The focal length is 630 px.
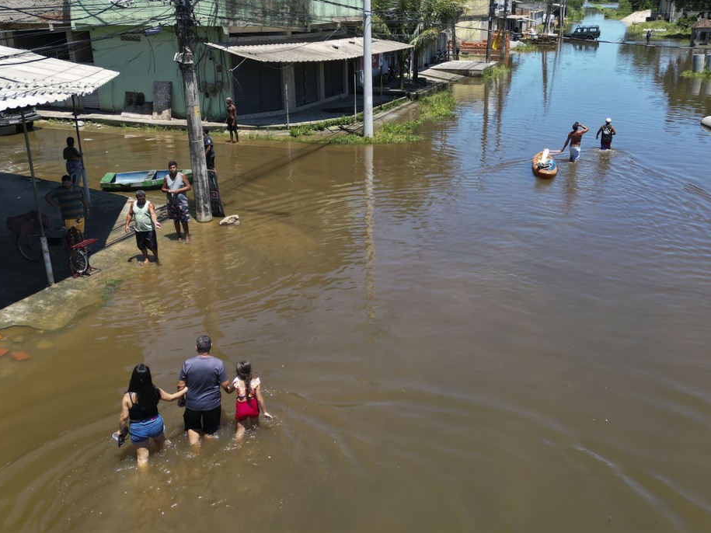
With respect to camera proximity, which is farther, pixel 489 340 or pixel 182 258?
pixel 182 258

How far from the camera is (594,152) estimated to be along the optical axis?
2183 centimetres

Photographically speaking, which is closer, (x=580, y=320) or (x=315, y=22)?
(x=580, y=320)

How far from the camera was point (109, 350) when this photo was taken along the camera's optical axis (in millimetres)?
8839

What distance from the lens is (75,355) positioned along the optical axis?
28.5ft

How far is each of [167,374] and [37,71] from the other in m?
6.96

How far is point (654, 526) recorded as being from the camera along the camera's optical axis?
593cm

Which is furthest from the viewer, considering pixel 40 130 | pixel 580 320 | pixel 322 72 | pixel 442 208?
pixel 322 72

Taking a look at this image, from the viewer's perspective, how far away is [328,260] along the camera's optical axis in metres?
12.2

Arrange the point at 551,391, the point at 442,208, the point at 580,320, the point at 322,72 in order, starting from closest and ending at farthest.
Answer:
the point at 551,391 → the point at 580,320 → the point at 442,208 → the point at 322,72

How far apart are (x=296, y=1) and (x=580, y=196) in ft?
49.8

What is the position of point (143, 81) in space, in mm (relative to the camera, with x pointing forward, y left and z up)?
(25740, 8740, 7644)

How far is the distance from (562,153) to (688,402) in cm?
1521

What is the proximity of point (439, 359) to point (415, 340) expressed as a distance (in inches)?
22.9

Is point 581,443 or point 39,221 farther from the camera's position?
point 39,221

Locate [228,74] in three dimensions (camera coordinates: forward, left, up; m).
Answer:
(23.92, 4.86, 7.38)

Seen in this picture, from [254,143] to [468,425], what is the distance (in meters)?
17.1

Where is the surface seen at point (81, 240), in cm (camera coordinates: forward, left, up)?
(1141, 497, 48)

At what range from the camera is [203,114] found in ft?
81.2

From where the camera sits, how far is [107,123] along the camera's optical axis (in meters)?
25.4

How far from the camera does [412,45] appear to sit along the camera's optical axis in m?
31.6

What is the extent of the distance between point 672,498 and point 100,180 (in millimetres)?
15649

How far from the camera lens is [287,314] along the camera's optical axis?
10.00m
